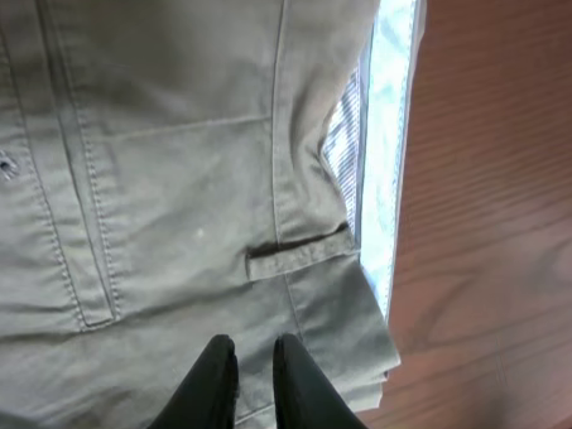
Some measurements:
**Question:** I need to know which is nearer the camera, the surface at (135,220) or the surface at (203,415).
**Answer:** surface at (203,415)

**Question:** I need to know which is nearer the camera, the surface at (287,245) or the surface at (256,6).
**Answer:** surface at (256,6)

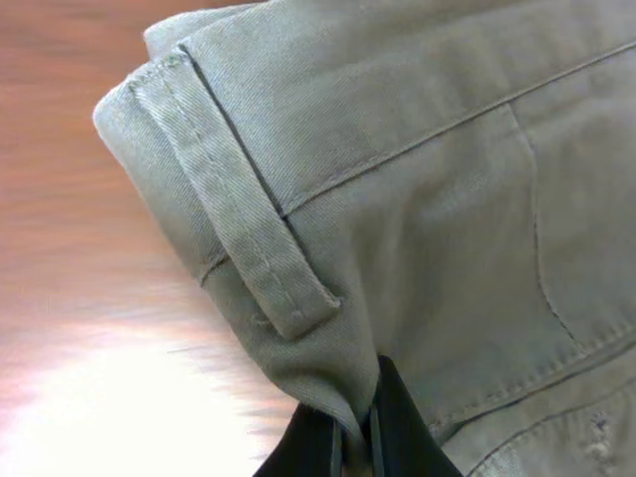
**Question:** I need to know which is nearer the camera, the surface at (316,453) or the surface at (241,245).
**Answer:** surface at (316,453)

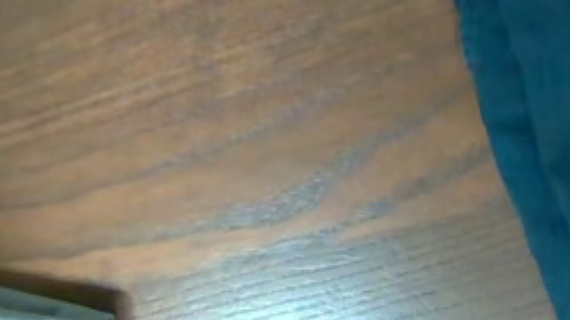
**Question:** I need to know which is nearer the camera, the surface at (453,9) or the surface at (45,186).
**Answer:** surface at (453,9)

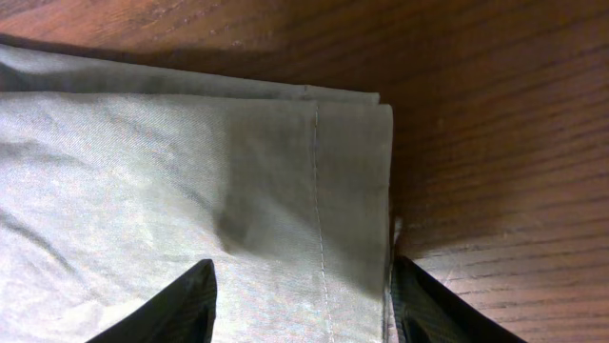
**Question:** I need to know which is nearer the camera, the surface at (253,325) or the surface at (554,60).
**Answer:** surface at (554,60)

